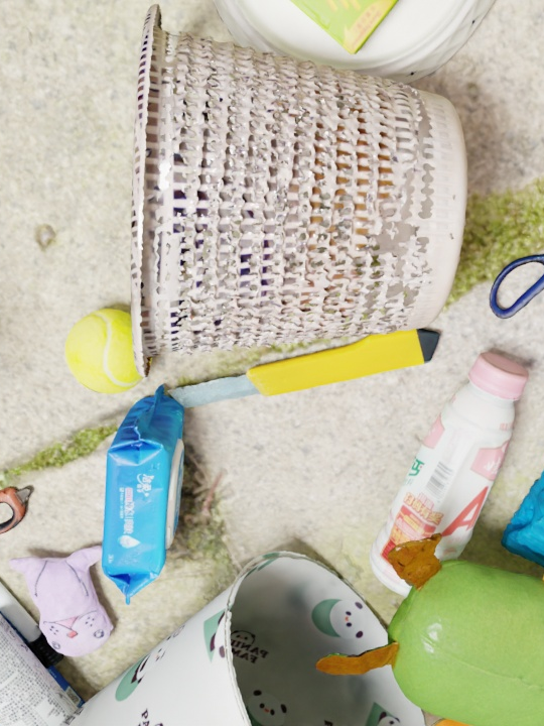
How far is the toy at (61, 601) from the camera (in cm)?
81.5
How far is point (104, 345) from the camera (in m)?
0.676
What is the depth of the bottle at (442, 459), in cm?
70.9
